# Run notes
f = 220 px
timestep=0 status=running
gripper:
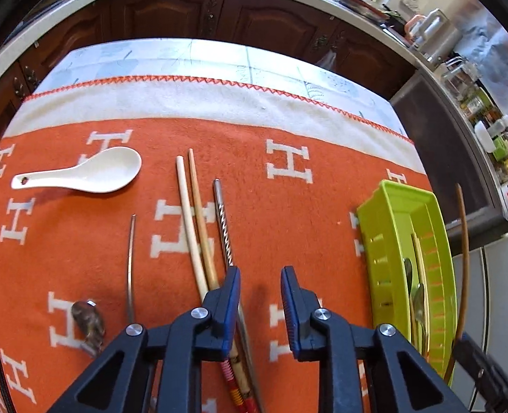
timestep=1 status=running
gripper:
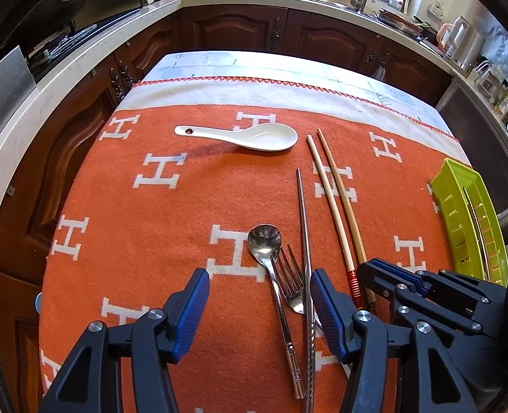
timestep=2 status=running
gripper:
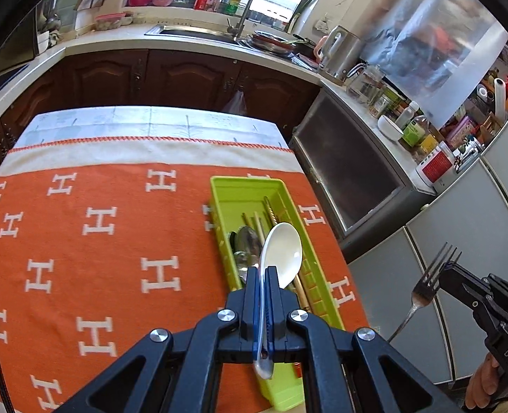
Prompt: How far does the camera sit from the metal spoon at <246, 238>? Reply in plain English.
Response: That's 27.3 cm.

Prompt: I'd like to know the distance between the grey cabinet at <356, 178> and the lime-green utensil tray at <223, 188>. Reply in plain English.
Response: I get 57.5 cm.

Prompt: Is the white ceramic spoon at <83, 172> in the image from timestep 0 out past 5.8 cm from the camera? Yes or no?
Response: yes

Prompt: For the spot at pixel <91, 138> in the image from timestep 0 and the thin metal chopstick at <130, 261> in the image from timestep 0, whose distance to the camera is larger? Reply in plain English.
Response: The farther one is the spot at pixel <91, 138> in the image from timestep 0.

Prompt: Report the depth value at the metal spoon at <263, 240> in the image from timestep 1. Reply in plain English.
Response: Roughly 16.4 cm from the viewpoint.

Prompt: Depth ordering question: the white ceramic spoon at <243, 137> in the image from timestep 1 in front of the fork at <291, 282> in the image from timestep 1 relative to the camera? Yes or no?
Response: no

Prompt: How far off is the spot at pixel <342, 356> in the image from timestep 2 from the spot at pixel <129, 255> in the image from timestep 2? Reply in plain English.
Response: Estimated: 25.1 cm.

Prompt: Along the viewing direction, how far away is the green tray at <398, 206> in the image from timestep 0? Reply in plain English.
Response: Estimated at 20.8 cm.

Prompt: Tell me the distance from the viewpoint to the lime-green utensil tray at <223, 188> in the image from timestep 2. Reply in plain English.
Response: Maybe 31.1 cm.

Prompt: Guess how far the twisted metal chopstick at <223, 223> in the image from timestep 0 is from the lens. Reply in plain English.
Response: Roughly 15.6 cm.

